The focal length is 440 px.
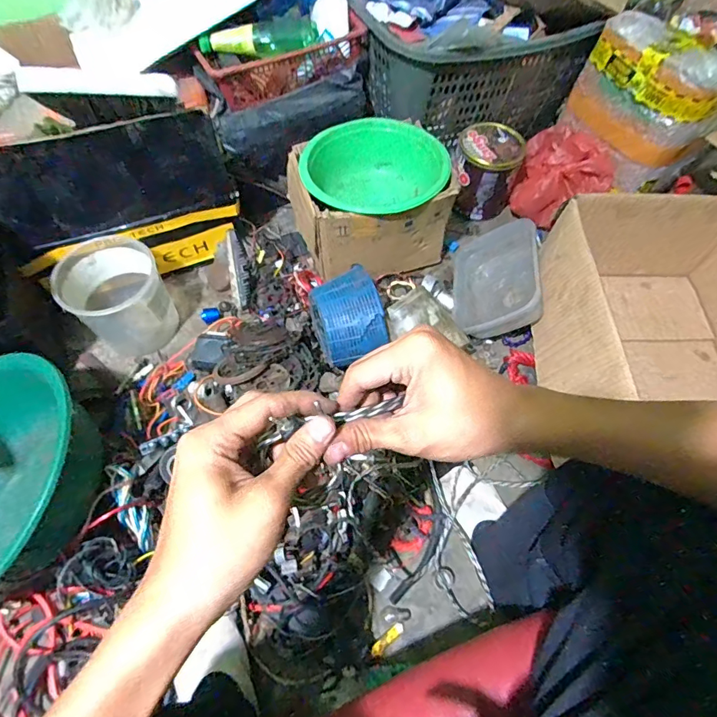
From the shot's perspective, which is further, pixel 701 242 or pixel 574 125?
pixel 574 125

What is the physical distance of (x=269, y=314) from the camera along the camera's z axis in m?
0.885

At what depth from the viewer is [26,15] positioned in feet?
2.670

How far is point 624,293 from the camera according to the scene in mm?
930

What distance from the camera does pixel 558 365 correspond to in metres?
0.752

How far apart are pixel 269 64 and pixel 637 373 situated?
3.127ft

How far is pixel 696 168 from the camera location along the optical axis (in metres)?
1.026

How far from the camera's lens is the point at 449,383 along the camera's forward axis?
0.811ft

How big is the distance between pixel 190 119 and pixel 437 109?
1.678ft

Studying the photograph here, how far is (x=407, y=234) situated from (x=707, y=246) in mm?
604

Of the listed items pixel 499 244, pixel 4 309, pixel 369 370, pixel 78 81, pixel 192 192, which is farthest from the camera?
pixel 499 244

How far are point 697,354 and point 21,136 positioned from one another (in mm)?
1327

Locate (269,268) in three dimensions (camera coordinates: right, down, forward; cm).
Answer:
(-19.0, -19.3, 93.4)

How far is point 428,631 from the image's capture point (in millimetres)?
657

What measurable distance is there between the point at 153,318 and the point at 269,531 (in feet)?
2.268

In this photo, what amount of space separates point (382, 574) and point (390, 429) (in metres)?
0.529

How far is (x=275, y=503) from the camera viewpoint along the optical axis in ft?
0.728

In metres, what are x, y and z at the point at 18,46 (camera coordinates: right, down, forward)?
(-0.626, -0.574, 0.802)

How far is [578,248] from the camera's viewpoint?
755 millimetres

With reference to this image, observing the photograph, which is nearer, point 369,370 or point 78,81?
point 369,370

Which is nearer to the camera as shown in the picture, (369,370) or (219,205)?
(369,370)

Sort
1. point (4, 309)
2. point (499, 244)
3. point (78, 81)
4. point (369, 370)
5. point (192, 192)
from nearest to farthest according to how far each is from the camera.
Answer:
point (369, 370) < point (78, 81) < point (4, 309) < point (192, 192) < point (499, 244)

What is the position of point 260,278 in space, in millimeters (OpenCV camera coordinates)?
(-206, -169, 918)
